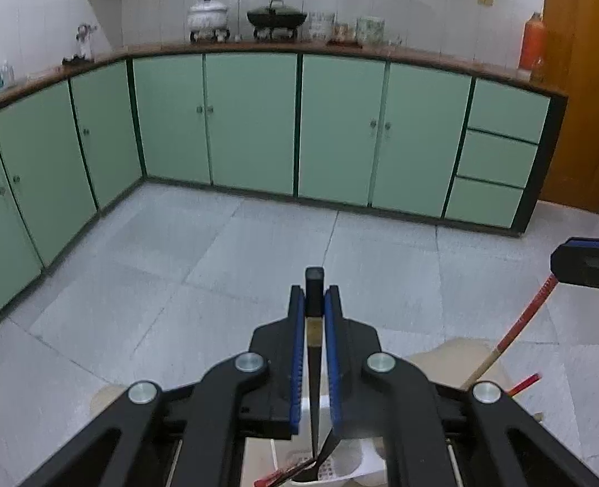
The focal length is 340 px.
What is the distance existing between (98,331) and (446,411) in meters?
1.257

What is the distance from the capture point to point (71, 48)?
1480 millimetres

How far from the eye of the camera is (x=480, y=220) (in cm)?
151.9

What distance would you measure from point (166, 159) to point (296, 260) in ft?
3.208

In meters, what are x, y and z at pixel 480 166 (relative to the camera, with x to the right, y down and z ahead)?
(0.810, -0.332, 1.358)

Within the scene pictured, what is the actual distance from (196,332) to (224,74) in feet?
3.655

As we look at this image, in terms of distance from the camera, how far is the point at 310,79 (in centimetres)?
133.5

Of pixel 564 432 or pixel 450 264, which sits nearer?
pixel 564 432

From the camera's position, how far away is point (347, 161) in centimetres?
151.9

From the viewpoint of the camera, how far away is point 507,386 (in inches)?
15.61

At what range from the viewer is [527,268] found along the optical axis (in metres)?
1.353

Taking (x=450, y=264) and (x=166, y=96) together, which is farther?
(x=166, y=96)

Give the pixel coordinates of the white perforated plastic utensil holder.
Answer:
[340, 468]

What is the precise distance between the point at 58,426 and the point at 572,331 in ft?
6.068

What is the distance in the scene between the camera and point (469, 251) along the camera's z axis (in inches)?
57.44

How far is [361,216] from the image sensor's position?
1.674 meters

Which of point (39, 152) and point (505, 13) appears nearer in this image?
point (39, 152)

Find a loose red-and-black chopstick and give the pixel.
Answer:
(278, 482)

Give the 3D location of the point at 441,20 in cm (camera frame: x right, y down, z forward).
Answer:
(76.3, -118.6, 144.2)
